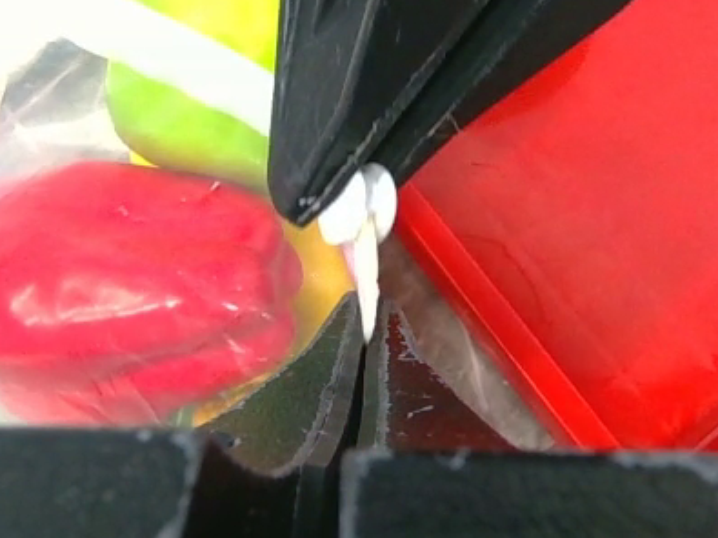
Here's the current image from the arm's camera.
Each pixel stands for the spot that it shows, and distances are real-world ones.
The spot at 40,364 and the spot at 368,186 sit about 4.2 in from each other.
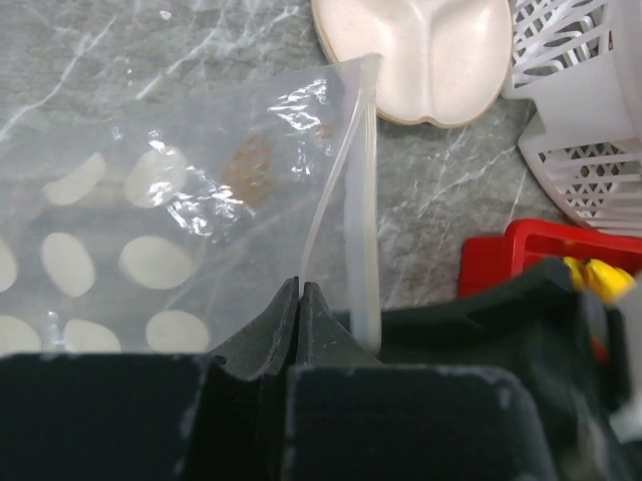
The spot at 127,213 and the spot at 548,379 sit about 10.5 in from each other.
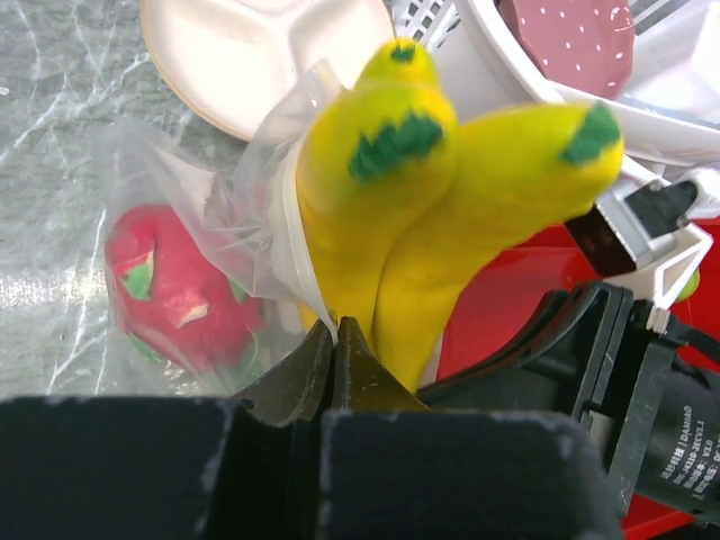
The spot at 641,234 and the spot at 186,233 sit about 9.8 in from each other.
